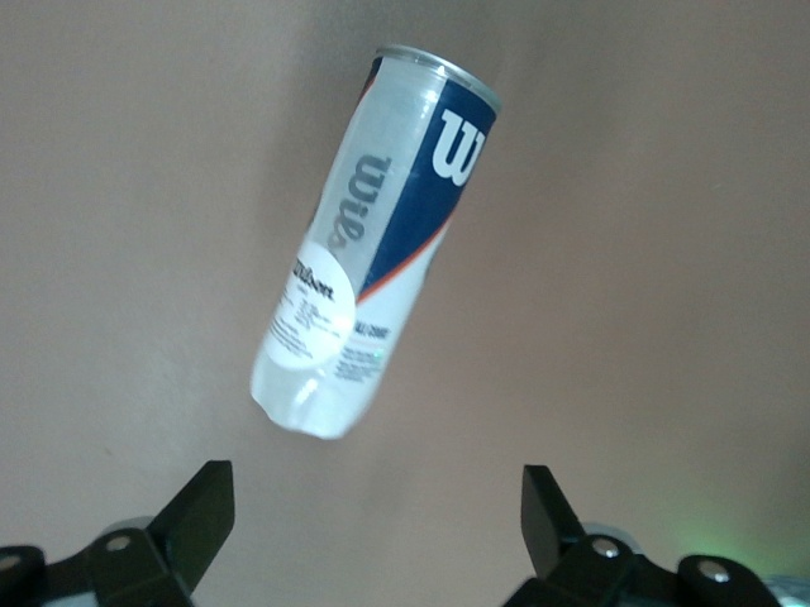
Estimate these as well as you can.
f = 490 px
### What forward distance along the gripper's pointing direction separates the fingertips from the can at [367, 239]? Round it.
~4 inches

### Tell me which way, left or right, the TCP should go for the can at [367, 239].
Left

